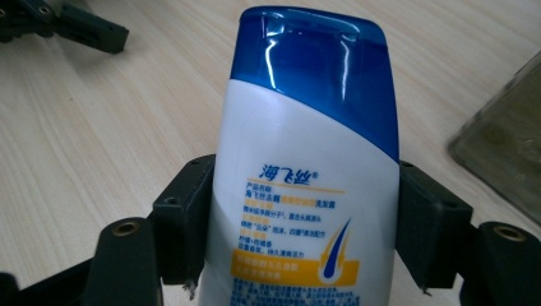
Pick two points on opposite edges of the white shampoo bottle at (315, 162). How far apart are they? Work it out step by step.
True size ≈ 5.2 cm
Edge pixels: (217, 153), (398, 171)
Size in pixels = √((398 - 217)² + (171 - 153)²) = 182 px
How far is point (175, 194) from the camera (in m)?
0.07
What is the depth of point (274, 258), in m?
0.07
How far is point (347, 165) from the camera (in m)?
0.07
